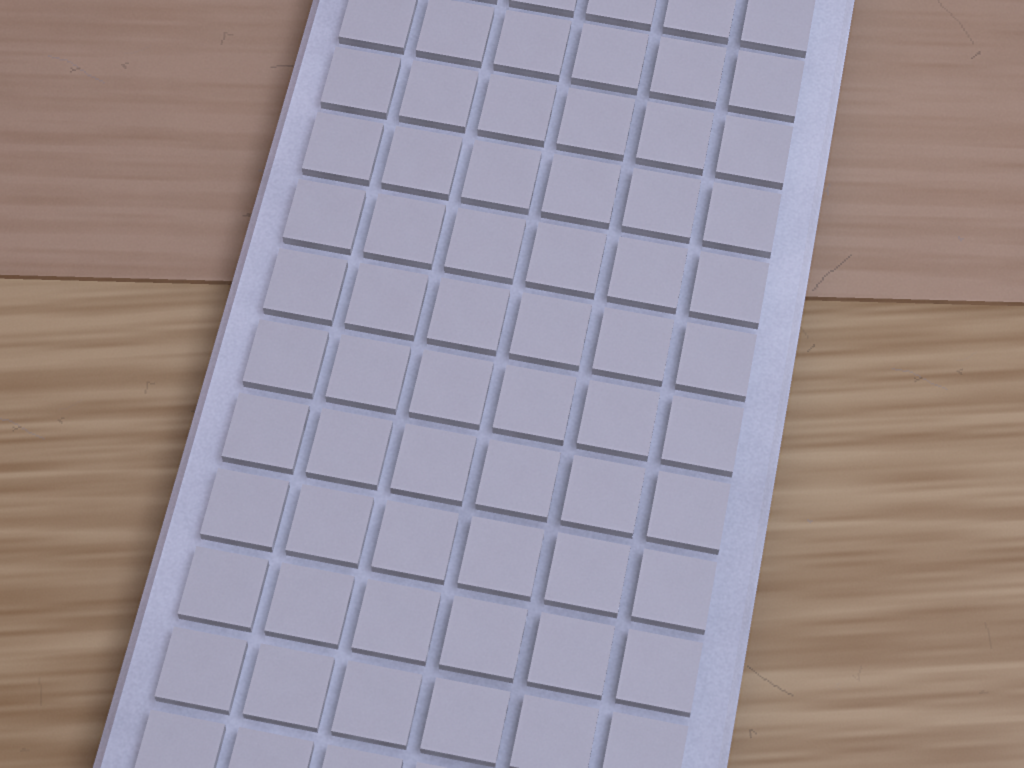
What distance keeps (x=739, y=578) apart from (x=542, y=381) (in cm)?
6.3

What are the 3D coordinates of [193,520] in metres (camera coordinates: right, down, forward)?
(-0.070, 0.030, 0.549)

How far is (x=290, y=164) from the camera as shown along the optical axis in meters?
0.59

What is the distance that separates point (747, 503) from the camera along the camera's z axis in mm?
553

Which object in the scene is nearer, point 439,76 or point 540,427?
point 540,427

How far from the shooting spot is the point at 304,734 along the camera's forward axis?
1.730 ft

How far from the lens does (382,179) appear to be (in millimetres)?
586

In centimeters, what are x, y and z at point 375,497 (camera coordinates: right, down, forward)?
(-3.0, 2.5, 55.2)

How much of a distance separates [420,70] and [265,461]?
10.8cm

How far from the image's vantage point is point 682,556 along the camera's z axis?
544 mm

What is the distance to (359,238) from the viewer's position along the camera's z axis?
0.58 metres

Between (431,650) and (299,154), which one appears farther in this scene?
(299,154)

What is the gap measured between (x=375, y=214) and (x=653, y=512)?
0.320 ft

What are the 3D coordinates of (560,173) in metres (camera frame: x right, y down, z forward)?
(0.011, -0.049, 0.588)

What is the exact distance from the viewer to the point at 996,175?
0.61 metres

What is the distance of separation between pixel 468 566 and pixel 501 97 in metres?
0.12

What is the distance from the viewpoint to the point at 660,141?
59.2 cm

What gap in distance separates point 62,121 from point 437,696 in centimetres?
18.1

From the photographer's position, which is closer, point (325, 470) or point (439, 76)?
point (325, 470)

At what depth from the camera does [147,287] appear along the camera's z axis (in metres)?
0.59

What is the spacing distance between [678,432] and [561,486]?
0.094ft
